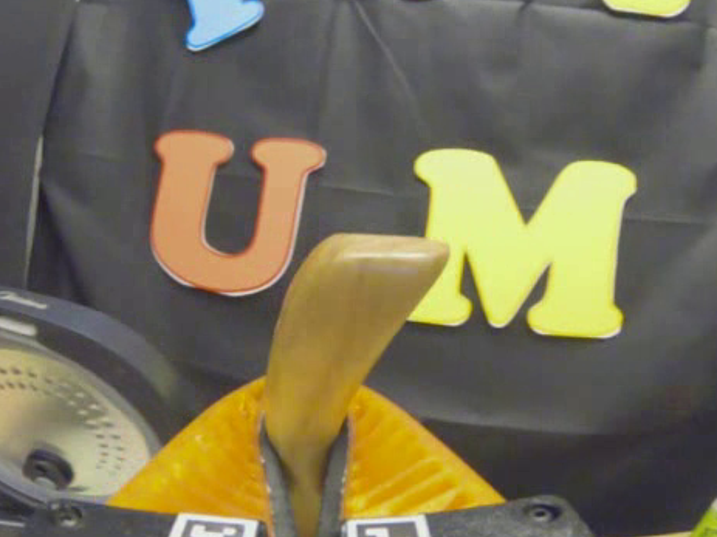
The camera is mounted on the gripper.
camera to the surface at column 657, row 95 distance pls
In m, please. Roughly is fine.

0.67 m

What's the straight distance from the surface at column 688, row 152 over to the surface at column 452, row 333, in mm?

507 mm

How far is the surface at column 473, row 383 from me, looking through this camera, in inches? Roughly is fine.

29 in

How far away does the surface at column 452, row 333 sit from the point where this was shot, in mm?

755 mm

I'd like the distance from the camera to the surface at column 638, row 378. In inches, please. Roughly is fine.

27 in

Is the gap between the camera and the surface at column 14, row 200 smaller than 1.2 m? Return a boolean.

true

